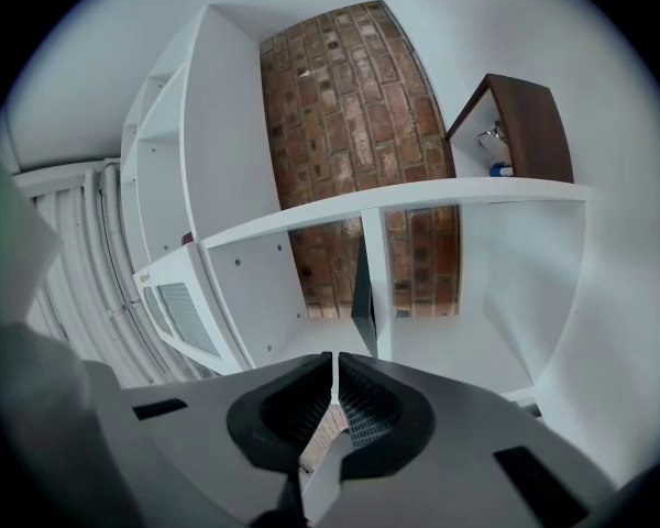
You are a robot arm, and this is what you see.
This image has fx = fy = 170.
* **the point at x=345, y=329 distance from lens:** 39.2 centimetres.
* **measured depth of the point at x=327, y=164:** 41.3 centimetres.
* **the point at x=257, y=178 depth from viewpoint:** 35.0 centimetres.
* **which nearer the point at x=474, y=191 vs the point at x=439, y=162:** The point at x=474, y=191.
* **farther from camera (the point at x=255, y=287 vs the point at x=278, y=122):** The point at x=278, y=122.
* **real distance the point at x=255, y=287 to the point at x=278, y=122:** 49.4 centimetres.
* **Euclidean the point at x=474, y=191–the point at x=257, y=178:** 40.2 centimetres.
